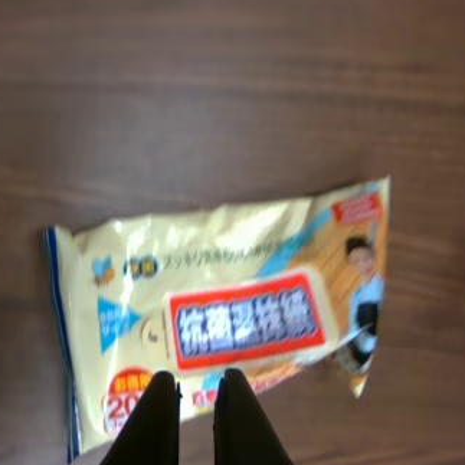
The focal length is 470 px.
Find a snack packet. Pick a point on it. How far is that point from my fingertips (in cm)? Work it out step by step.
Where the fingertips would meet: at (184, 395), depth ≈ 9.5 cm
Snack packet: at (202, 292), depth ≈ 28.3 cm
Forward = object depth - fingertip depth = 28.3 - 9.5 = 18.8 cm
Right of the fingertips ≈ 0.9 cm
Down from the fingertips ≈ 0.4 cm
Total distance = sqrt(forward^2 + right^2 + down^2) = sqrt(18.8^2 + 0.9^2 + 0.4^2) = 18.8 cm
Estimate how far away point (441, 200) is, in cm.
34.2
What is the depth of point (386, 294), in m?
0.34
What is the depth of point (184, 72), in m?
0.28
